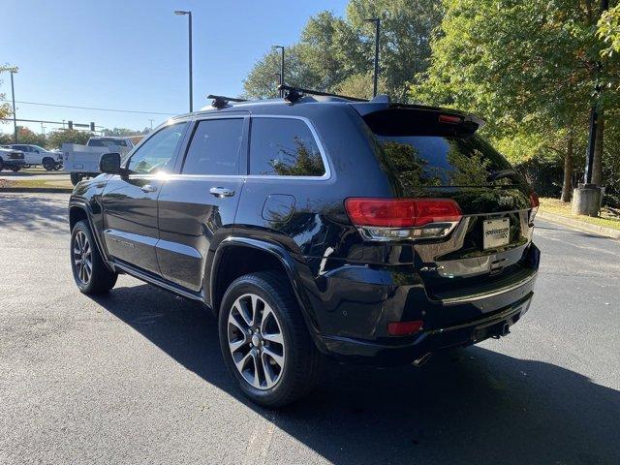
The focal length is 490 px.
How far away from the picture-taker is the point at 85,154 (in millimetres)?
19484

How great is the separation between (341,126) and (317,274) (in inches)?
33.3

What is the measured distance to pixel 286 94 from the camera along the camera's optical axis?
3246 mm

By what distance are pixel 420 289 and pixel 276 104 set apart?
158 centimetres

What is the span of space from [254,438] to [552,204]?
58.8ft

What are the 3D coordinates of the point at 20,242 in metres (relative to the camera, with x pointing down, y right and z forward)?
(0.16, -4.69, 7.95)

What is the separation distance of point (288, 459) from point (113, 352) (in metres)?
1.91

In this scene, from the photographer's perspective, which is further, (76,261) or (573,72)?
(573,72)

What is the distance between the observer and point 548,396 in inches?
129

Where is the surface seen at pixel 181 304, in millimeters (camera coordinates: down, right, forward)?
(747, -1329, 5070)

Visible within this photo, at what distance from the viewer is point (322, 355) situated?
285 cm

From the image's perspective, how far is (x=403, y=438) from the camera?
2.76 meters

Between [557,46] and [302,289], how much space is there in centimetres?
1316

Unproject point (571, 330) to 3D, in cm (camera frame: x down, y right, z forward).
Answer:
(90, 239, 449)

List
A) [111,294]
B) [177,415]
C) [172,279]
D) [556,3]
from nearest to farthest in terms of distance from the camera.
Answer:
[177,415]
[172,279]
[111,294]
[556,3]

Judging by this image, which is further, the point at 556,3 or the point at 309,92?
the point at 556,3

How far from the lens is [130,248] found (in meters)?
4.34

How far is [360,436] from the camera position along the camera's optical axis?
277cm

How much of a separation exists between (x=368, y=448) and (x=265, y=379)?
2.47 feet

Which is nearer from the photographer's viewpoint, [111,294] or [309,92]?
[309,92]

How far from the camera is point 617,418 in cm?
300

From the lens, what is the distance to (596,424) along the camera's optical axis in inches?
115

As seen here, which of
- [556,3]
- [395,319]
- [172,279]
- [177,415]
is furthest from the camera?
[556,3]
